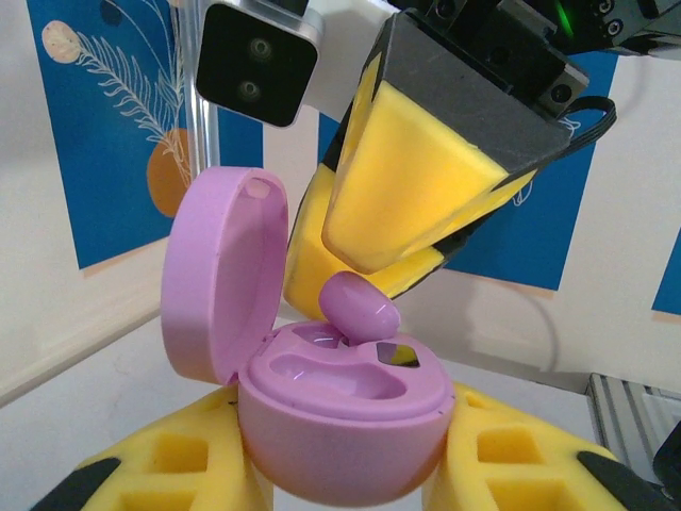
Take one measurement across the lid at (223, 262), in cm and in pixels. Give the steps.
Actual span ≈ 4.5 cm
Edge pixels: (210, 381), (235, 168)
Span in the image = √((235 - 210)² + (381 - 168)²) = 214 px
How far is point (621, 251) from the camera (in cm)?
58.9
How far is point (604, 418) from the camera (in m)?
0.558
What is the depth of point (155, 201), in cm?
73.4
